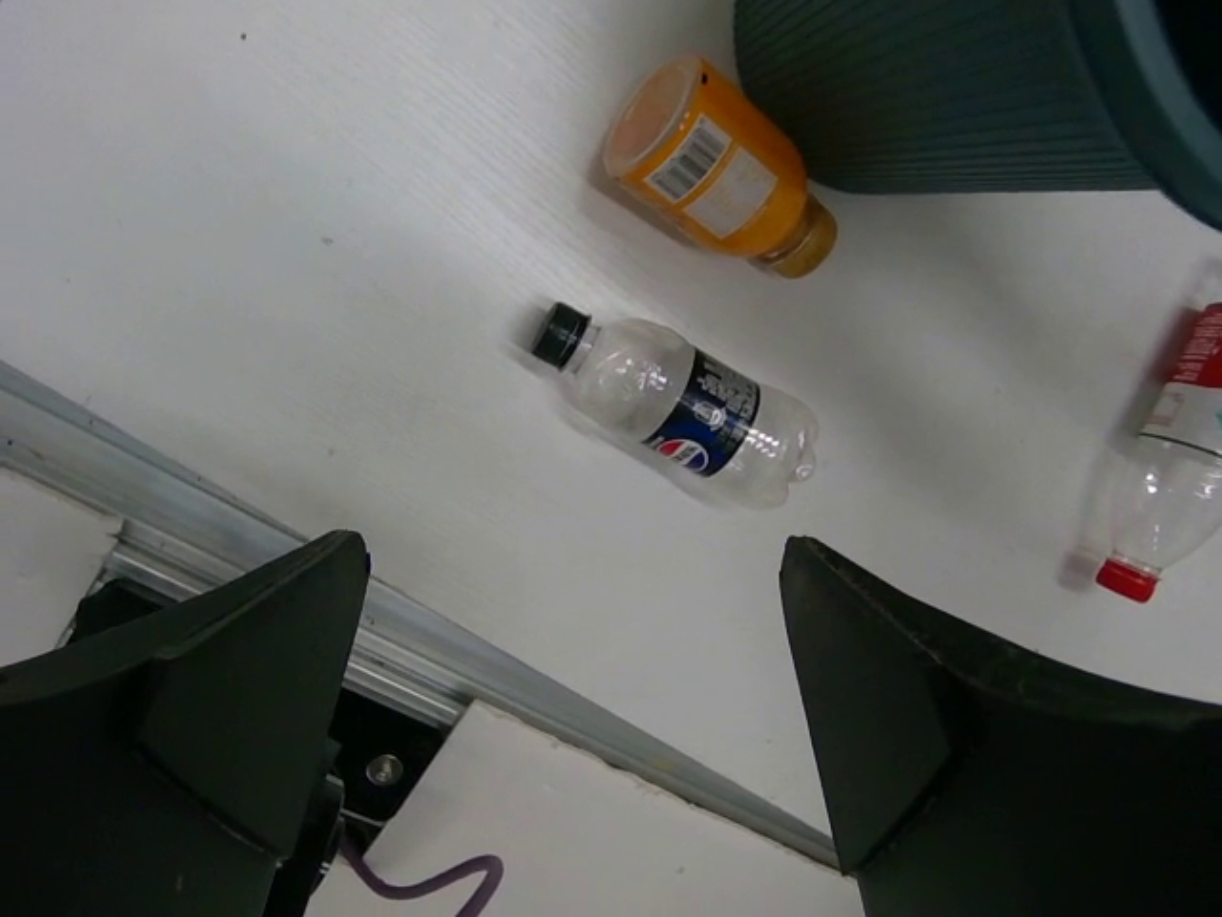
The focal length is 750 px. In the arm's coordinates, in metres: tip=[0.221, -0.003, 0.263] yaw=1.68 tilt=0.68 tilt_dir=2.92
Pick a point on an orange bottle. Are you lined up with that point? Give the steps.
Orange bottle: pixel (716, 169)
Where the gripper would land if lowered straight down: (463, 379)
Offset right in the image ≈ 0.106 m
Offset up in the image ≈ 0.099 m
Image right, in the arm's axes = (cos(yaw), sin(yaw)) = (cos(1.68), sin(1.68)) = (-0.109, 0.994)
Image up, in the arm's axes = (-sin(yaw), cos(yaw)) = (-0.994, -0.109)
Move = offset right × image right + offset up × image up = 0.106 × (-0.109, 0.994) + 0.099 × (-0.994, -0.109) = (-0.110, 0.095) m
New position = tip + move = (0.221, -0.003) + (-0.110, 0.095) = (0.111, 0.092) m
Distance to move = √((-0.110)² + 0.095²) = 0.145 m
Lined up (within 0.02 m)? 0.145 ≥ 0.02, so no
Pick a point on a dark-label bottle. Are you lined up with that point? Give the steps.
Dark-label bottle: pixel (684, 409)
Where the gripper would land if lowered straight down: (463, 379)
Offset right in the image ≈ 0.101 m
Offset up in the image ≈ -0.010 m
Image right, in the arm's axes = (cos(yaw), sin(yaw)) = (cos(1.68), sin(1.68)) = (-0.109, 0.994)
Image up, in the arm's axes = (-sin(yaw), cos(yaw)) = (-0.994, -0.109)
Move = offset right × image right + offset up × image up = 0.101 × (-0.109, 0.994) + (-0.010) × (-0.994, -0.109) = (-0.001, 0.101) m
New position = tip + move = (0.221, -0.003) + (-0.001, 0.101) = (0.220, 0.098) m
Distance to move = √((-0.001)² + 0.101²) = 0.101 m
Lined up (within 0.02 m)? 0.101 ≥ 0.02, so no
